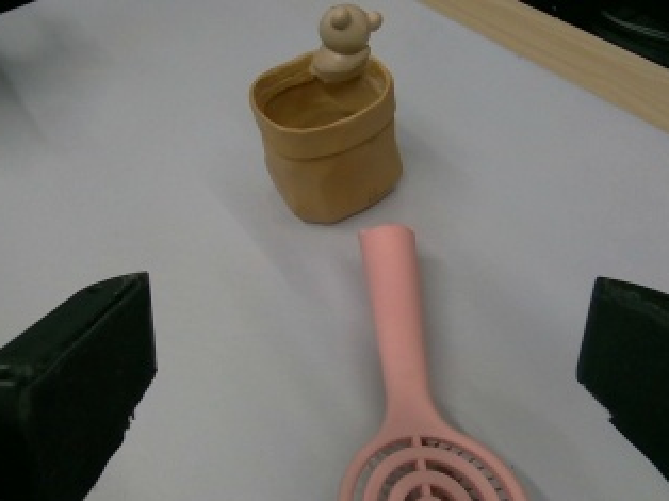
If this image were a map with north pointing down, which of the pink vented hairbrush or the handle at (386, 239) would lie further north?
the pink vented hairbrush
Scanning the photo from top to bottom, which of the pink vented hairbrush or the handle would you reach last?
the pink vented hairbrush
